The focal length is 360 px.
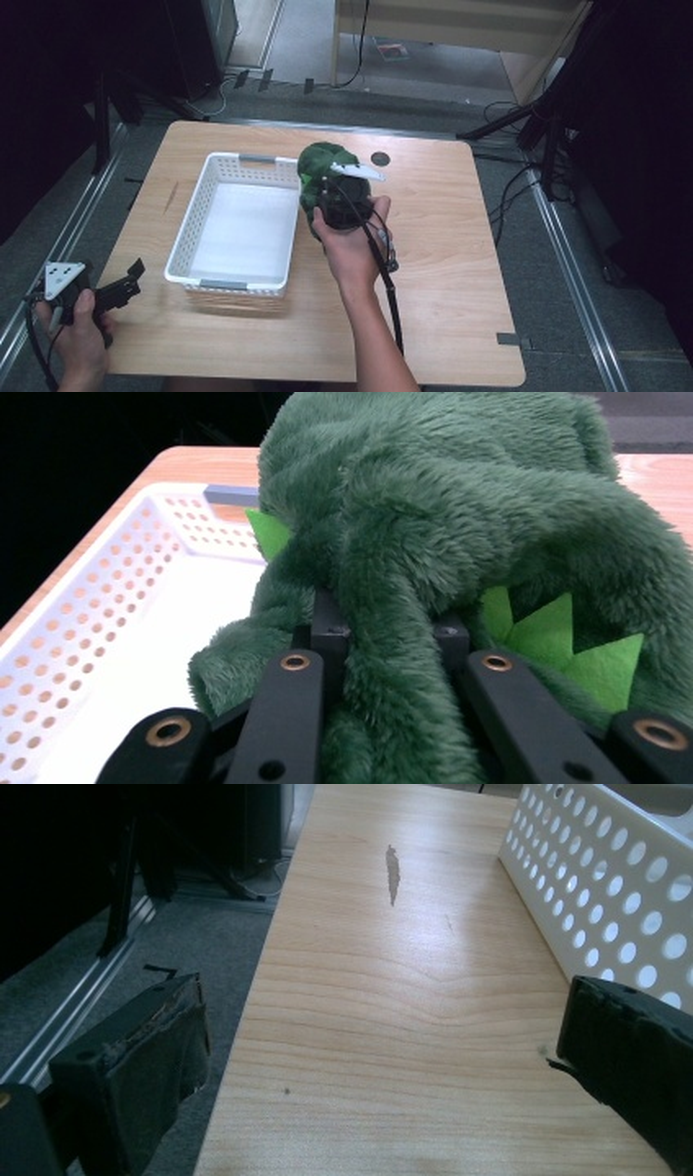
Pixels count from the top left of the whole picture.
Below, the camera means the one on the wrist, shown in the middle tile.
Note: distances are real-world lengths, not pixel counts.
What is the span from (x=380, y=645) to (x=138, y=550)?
0.31m

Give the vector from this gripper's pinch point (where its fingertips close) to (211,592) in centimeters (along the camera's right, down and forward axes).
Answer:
(-13.7, -0.2, 22.7)

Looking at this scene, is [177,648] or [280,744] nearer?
[280,744]

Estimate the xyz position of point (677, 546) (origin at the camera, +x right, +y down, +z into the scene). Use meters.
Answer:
(0.073, -0.009, 0.078)

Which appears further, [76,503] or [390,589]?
[76,503]

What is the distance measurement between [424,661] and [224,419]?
1568 millimetres

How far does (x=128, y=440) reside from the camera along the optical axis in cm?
116.2

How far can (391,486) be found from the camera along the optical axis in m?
0.08

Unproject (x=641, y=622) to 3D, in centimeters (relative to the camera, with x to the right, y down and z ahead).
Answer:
(6.9, 0.8, 8.3)

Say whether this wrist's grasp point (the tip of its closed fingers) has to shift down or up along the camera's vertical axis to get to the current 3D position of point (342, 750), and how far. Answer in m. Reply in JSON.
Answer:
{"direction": "down", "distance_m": 0.025}

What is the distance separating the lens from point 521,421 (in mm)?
92

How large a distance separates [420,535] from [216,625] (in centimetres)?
27.4

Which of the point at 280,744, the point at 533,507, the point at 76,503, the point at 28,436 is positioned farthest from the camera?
the point at 76,503

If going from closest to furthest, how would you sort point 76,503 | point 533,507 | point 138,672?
1. point 533,507
2. point 138,672
3. point 76,503

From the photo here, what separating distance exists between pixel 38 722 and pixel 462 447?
33.8 centimetres

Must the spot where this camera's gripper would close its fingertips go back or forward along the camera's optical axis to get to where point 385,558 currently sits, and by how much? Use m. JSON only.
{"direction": "back", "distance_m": 0.032}

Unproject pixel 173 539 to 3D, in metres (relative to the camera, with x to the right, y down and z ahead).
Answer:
(-0.170, -0.047, 0.351)

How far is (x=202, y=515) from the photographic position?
0.33 metres

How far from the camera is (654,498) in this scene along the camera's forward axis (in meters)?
0.32

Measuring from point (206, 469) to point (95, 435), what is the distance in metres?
0.87

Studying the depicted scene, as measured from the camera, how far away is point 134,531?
31.0cm

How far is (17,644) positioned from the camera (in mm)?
243

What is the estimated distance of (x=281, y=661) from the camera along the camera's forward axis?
7.5cm

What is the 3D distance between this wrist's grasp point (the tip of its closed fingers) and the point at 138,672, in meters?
0.27

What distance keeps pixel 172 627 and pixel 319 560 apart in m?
0.27

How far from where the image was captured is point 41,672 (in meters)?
0.26
